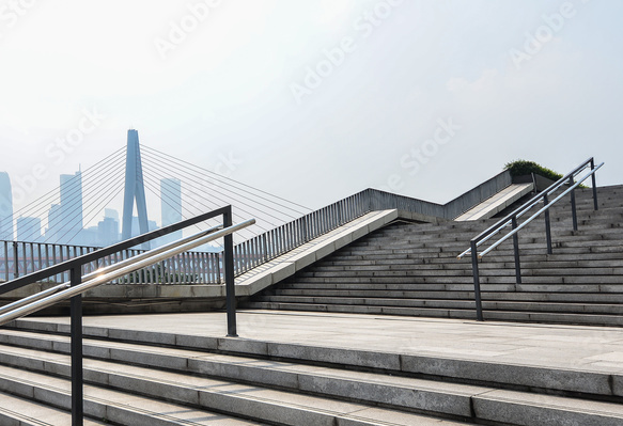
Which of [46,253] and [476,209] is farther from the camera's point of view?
[476,209]

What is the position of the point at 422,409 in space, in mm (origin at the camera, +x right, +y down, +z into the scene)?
(570, 1021, 3051)

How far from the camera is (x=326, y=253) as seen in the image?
12459mm

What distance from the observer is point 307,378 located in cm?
354

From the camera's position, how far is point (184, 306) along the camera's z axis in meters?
9.85

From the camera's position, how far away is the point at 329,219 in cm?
1443

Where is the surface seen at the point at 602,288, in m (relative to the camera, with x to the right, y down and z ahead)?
(3.38, 0.90, 7.03)

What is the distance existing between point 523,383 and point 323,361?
1289 mm

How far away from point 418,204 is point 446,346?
1623 cm

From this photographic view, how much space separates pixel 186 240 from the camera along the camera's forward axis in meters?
4.09

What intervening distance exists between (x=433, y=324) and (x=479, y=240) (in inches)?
51.6

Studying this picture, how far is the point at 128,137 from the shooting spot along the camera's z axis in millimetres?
38227

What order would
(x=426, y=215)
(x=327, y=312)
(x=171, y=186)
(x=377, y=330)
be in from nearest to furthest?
1. (x=377, y=330)
2. (x=327, y=312)
3. (x=426, y=215)
4. (x=171, y=186)

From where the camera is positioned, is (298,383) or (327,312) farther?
(327,312)

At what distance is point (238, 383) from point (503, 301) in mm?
4652

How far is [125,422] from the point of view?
3634 mm

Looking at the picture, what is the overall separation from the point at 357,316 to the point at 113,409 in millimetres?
4669

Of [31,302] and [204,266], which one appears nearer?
[31,302]

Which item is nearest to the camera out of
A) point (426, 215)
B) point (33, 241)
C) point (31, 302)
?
point (31, 302)

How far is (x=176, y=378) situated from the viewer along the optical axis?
13.4 ft

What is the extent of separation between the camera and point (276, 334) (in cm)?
511

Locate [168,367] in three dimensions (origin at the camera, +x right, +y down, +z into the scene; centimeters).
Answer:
(-109, 118, 435)

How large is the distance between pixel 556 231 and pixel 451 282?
270cm
